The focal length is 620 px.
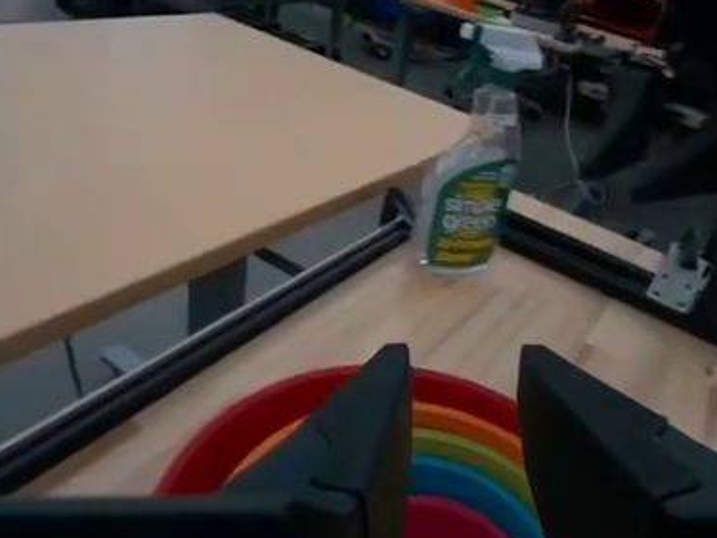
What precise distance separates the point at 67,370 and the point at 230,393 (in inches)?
4.86

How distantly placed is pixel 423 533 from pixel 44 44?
995 mm

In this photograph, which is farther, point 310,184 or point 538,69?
point 310,184

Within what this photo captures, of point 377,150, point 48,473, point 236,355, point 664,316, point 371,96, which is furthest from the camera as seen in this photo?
point 371,96

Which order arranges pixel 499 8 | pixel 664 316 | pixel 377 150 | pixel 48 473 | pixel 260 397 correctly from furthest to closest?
1. pixel 499 8
2. pixel 377 150
3. pixel 664 316
4. pixel 48 473
5. pixel 260 397

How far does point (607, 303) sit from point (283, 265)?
15.17 inches

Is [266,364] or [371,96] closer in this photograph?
[266,364]

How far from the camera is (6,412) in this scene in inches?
18.05

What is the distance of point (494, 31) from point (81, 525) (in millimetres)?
619

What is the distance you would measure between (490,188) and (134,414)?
41.8 cm

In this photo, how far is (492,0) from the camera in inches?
120.10

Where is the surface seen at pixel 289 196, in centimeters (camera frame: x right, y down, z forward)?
(-7.9, -8.5, 73.9)

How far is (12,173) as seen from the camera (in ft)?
2.224

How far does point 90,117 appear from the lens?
2.721ft

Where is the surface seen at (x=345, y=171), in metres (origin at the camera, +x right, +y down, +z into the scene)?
(-0.016, -0.129, 0.824)

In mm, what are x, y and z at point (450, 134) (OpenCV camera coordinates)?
(154, -222, 1019)

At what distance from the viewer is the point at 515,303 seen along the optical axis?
2.272 feet

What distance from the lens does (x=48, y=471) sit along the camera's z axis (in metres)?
0.429

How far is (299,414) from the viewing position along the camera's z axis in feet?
1.254

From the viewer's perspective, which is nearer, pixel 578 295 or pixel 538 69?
pixel 538 69

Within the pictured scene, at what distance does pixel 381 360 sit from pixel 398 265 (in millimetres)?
627

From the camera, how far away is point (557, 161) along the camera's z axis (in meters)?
3.526

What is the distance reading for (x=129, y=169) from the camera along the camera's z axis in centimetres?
72.6
